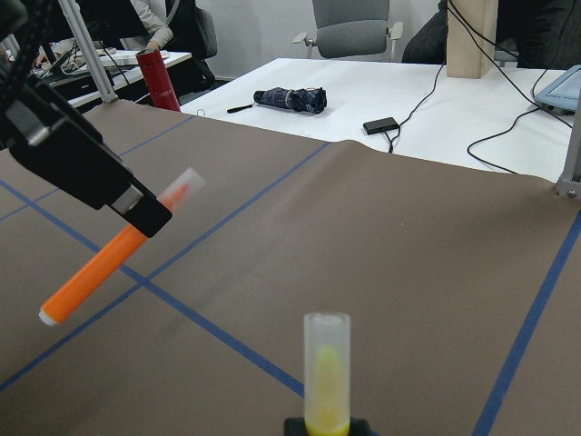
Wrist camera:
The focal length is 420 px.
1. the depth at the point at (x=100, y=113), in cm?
~116.5 centimetres
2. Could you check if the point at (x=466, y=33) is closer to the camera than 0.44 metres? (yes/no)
No
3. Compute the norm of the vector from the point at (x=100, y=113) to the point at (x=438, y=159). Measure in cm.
~90.6 centimetres
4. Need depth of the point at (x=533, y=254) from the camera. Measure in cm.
~44.4 centimetres
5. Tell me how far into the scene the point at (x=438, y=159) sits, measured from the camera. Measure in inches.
~32.8 inches
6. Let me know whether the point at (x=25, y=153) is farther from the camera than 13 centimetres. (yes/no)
Yes
